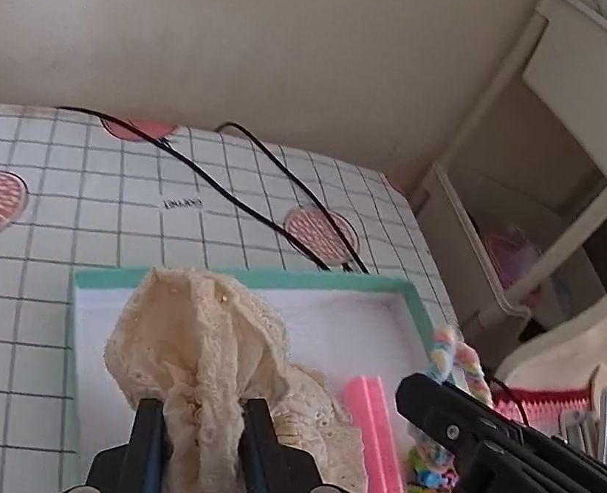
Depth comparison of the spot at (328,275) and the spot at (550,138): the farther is the spot at (550,138).
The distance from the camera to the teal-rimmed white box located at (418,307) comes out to 31 cm.
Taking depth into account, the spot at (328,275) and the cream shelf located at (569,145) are 48 cm apart.
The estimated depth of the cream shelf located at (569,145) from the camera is 55 cm.
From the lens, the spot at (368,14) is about 41 cm away.
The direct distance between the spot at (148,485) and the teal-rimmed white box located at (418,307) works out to 26 cm.
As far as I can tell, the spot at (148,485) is 8 cm from the camera.
